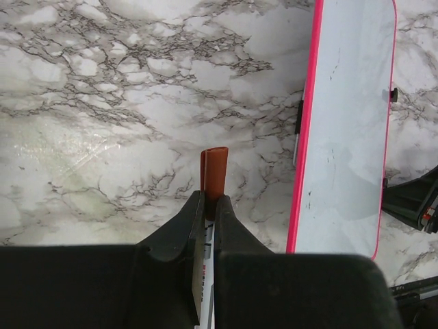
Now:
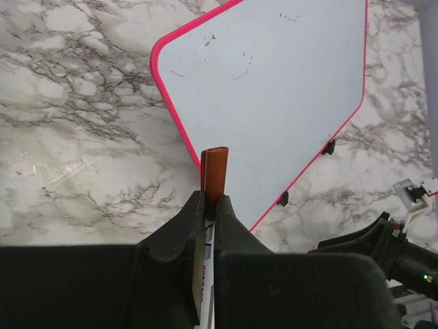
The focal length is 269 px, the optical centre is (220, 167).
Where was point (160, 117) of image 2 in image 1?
[172, 96]
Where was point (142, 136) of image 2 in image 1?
[153, 118]
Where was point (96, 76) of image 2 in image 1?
[96, 52]
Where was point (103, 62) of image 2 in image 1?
[103, 34]
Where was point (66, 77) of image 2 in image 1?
[63, 55]
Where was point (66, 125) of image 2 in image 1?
[67, 111]
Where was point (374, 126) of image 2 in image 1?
[427, 91]
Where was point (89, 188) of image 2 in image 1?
[98, 181]
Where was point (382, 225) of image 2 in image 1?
moved
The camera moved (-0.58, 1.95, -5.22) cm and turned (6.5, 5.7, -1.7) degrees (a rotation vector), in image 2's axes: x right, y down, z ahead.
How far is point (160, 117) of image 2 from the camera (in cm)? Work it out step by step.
Same point in image 1: (172, 96)
Lens distortion: small
With the camera's turn undone = (172, 96) rotated by (-6.5, -5.7, 1.7) degrees = (147, 125)
Shift in x = 147 - 160 = -13 px
Pixels from centre = 147 - 220 = -73 px
Depth = (focal length × move right - pixels from centre × move ahead) / shift = (269 × (-0.58) - (-73) × (-5.22)) / (-13) = (-156.02 - 381.06) / (-13) = -537.08 / (-13) = 41.3 cm
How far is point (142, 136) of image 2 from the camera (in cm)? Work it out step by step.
Same point in image 1: (153, 118)
Lens distortion: small
With the camera's turn undone = (153, 118) rotated by (-6.5, -5.7, 1.7) degrees = (126, 146)
Shift in x = 126 - 142 = -16 px
Pixels from centre = 126 - 220 = -94 px
Depth = (focal length × move right - pixels from centre × move ahead) / shift = (269 × (-0.58) - (-94) × (-5.22)) / (-16) = (-156.02 - 490.68) / (-16) = -646.7 / (-16) = 40.4 cm
